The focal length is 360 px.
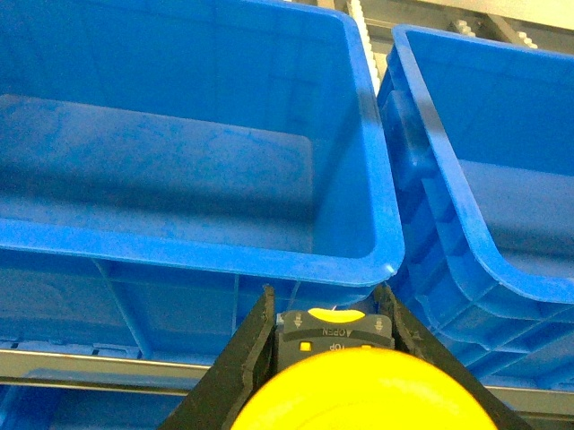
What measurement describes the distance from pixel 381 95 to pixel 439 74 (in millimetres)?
77

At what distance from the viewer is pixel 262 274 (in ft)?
0.525

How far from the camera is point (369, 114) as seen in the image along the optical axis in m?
0.257

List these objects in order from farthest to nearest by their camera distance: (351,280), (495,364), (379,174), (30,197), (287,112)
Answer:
(287,112), (30,197), (495,364), (379,174), (351,280)

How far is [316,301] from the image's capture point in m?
0.186

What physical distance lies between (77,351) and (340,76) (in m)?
0.320

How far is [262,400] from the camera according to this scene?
6.4cm

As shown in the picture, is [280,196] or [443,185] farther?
[280,196]

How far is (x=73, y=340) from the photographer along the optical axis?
10.09 inches

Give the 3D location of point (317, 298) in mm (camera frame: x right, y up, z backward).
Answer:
(11, -38, -183)

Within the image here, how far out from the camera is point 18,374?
281 millimetres

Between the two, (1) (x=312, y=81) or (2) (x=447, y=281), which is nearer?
(2) (x=447, y=281)

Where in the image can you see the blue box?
(180, 245)

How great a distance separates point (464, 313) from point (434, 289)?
0.084ft

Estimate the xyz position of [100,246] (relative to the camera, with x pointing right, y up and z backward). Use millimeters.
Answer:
(-84, -10, -155)

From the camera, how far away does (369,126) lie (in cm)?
24.7

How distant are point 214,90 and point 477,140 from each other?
1.124ft

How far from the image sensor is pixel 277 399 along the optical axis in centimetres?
6.2

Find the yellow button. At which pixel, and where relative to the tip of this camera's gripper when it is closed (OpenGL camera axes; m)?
(359, 394), offset (0.002, -0.006, 0.041)
